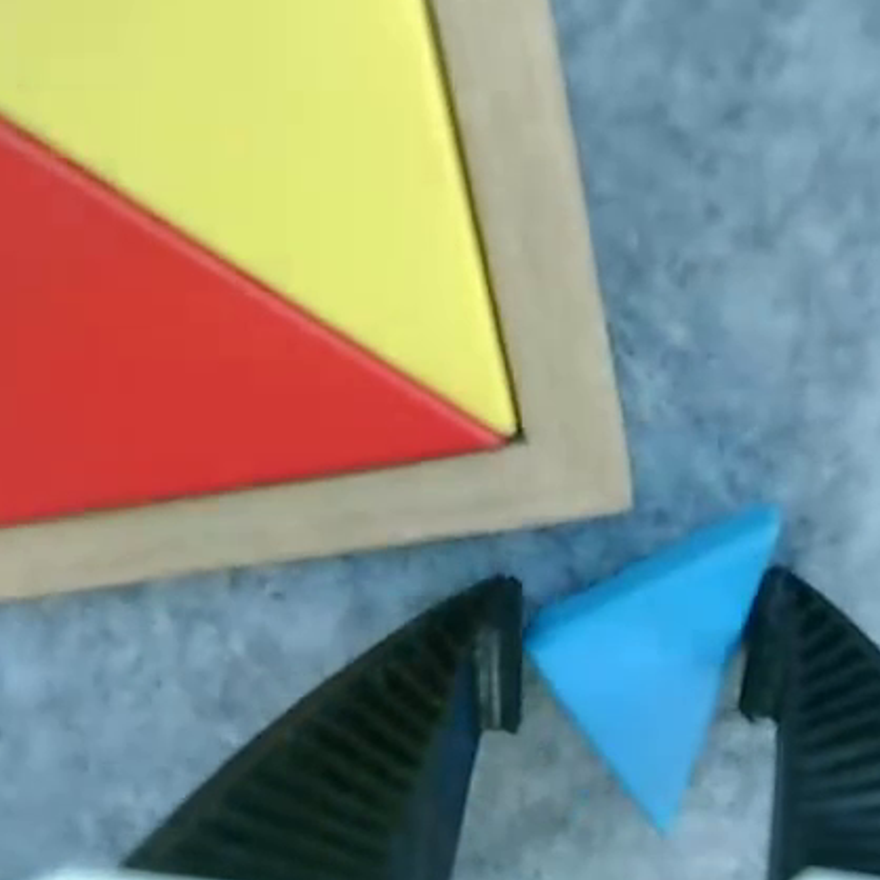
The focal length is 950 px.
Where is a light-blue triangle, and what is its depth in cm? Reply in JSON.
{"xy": [651, 668], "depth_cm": 11.2}
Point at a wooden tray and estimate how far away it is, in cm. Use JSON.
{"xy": [561, 344], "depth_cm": 9.5}
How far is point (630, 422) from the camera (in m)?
0.107
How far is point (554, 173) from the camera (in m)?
0.089
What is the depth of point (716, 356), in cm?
10.4
